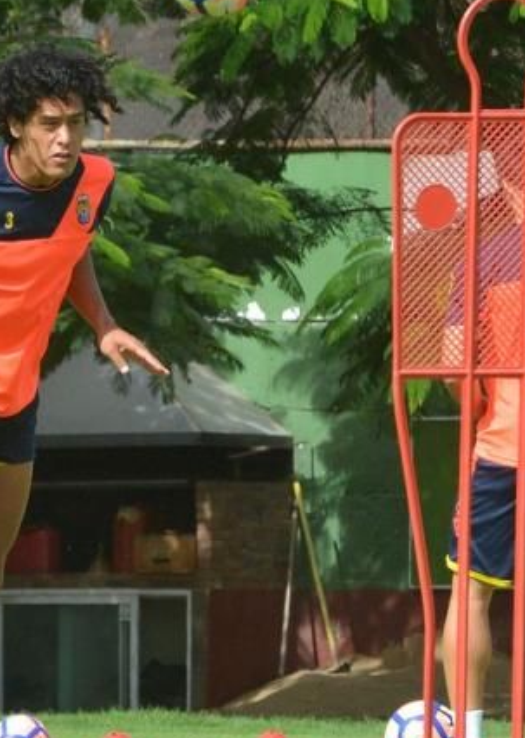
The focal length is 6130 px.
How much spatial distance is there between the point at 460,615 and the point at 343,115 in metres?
38.9

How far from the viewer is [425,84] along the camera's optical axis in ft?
153

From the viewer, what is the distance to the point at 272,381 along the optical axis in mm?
55345

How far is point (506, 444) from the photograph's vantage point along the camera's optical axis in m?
18.7

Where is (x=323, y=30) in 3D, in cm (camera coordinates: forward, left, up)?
(4069, -40, 225)

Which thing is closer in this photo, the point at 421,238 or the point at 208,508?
the point at 421,238

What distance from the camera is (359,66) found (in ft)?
151

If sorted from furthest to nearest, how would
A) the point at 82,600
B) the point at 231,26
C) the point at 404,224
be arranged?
the point at 82,600 → the point at 231,26 → the point at 404,224

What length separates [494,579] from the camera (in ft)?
61.2

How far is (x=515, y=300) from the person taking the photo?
49.6ft

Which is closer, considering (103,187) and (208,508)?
(103,187)

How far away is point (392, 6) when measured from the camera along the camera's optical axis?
1597 inches

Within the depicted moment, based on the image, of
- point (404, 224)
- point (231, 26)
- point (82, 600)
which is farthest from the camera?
point (82, 600)

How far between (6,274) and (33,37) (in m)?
26.3

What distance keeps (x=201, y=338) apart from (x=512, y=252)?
1058 inches

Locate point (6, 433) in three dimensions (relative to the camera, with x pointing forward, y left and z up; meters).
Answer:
(17.18, 0.72, -0.18)

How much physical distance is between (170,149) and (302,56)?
7.42 metres

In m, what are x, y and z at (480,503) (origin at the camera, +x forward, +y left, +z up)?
(18.94, -0.67, -0.41)

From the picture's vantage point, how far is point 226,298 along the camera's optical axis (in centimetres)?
4037

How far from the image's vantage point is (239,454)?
55749 mm

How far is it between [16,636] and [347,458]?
137 inches

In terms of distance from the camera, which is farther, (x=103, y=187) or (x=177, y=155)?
(x=177, y=155)

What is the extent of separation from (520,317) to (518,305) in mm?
175
